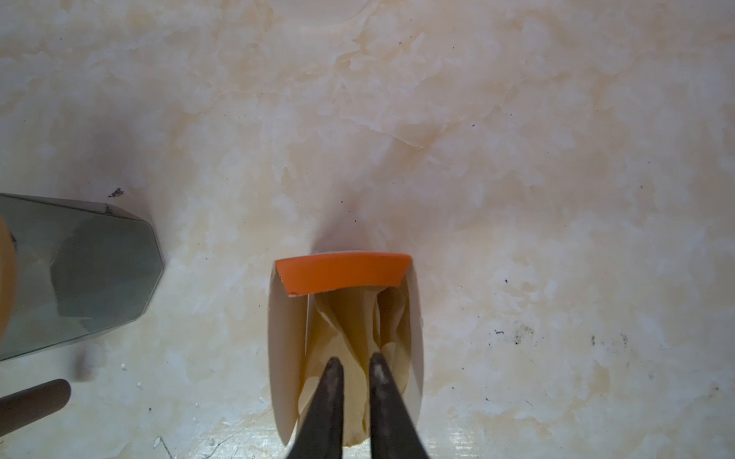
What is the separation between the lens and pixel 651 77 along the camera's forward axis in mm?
239

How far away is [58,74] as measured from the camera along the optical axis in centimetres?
23.2

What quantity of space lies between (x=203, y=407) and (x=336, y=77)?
0.263 metres

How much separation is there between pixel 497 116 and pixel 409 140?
7.5 centimetres

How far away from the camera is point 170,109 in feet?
0.759

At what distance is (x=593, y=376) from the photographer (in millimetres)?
222

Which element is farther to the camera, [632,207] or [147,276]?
[632,207]

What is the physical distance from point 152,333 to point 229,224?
96 mm

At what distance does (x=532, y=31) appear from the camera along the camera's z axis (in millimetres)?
240

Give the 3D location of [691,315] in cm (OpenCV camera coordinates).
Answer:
(23.5, 5.8, 22.6)

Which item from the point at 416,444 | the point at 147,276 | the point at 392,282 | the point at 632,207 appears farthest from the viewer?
the point at 632,207

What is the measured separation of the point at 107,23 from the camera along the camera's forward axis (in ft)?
0.774

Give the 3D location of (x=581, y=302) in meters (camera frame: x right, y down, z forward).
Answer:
(0.158, 0.050, 0.225)

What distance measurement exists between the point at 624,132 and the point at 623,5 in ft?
0.353

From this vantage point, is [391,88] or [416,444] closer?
[416,444]

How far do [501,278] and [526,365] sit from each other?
5.9cm

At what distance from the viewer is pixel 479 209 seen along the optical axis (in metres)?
0.229

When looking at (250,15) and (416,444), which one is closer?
(416,444)

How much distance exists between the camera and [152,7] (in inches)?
9.35

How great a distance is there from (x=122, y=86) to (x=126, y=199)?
3.75 inches

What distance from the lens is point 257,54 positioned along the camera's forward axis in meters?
0.236

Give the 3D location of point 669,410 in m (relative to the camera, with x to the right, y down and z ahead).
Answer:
(0.211, 0.117, 0.221)

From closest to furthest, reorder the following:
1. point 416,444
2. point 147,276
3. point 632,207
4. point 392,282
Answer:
1. point 416,444
2. point 392,282
3. point 147,276
4. point 632,207
